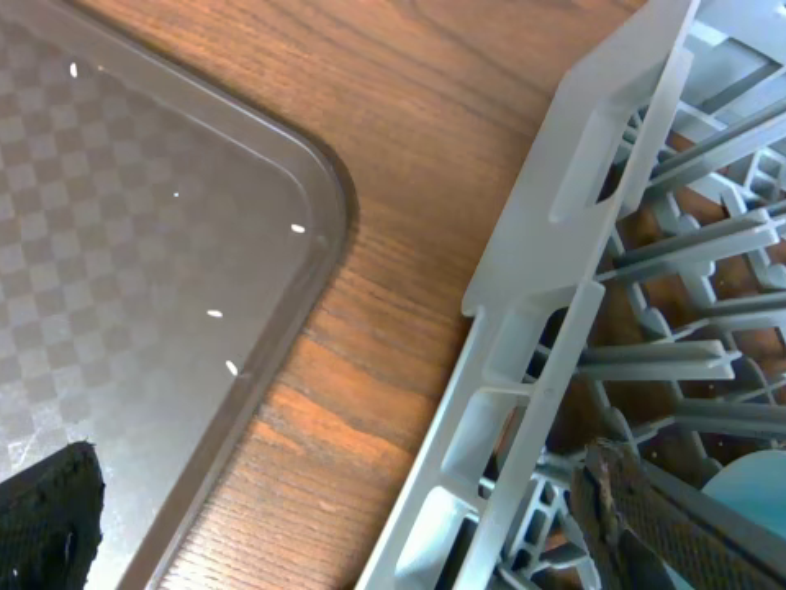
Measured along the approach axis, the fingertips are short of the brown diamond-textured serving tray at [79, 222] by 17 centimeters.
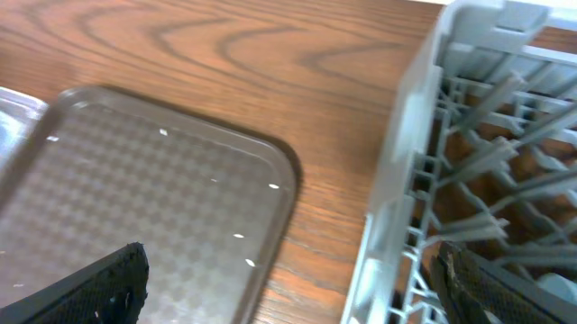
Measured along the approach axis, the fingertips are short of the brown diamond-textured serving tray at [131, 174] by 20 centimeters.
